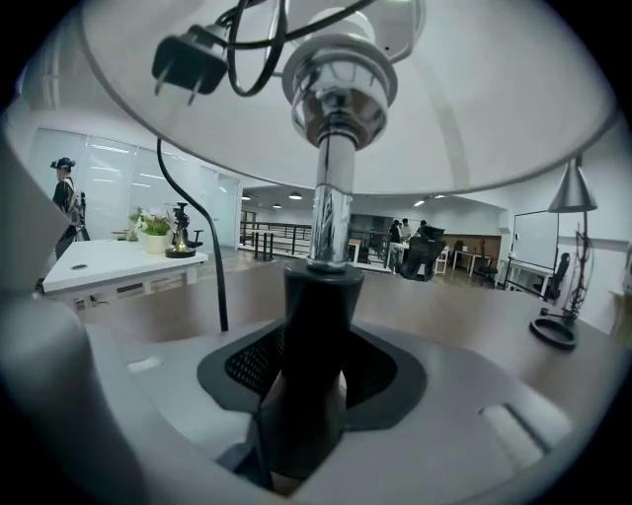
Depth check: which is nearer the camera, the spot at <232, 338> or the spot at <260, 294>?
spot at <232, 338>
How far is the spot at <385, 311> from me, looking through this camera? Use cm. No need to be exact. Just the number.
27
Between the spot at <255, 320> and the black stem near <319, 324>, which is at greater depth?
spot at <255, 320>
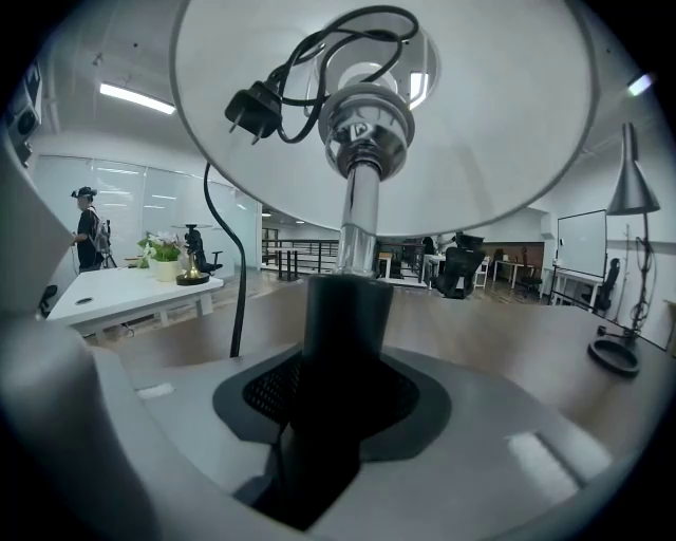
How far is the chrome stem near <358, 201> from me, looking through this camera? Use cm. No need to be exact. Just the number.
9
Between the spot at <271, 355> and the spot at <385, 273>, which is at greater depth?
spot at <385, 273>
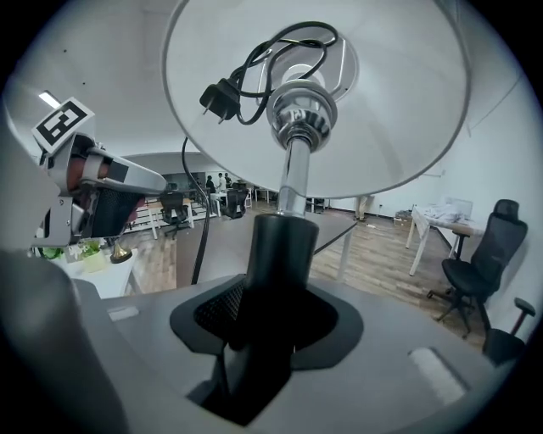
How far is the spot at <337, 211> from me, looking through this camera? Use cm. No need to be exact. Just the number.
405
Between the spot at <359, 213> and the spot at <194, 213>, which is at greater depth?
spot at <194, 213>
